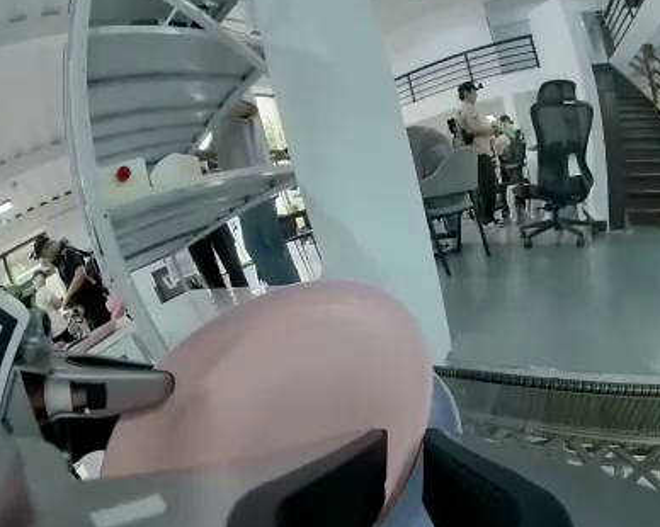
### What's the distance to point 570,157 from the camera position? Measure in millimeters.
1173 mm

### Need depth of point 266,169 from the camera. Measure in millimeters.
681 mm

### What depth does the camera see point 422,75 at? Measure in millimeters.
5243 mm

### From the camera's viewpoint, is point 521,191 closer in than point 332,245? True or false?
false

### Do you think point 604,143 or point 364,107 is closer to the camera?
point 364,107

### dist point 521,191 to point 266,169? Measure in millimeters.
1793 mm

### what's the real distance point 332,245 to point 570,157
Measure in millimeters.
1736 mm

